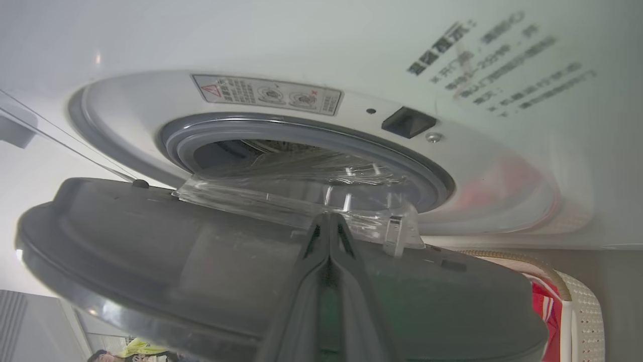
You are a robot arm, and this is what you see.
How far from the camera would you say point x=578, y=267 is?
302mm
Is point x=521, y=251 nearer the camera than point x=574, y=326 is?
no
How far is point x=480, y=231 from where the picture was taken?
321mm
How far do you reckon point x=480, y=231 is from point x=574, y=326?
142mm
Tell me how far it is between point x=521, y=251 and point x=578, y=267.
64mm
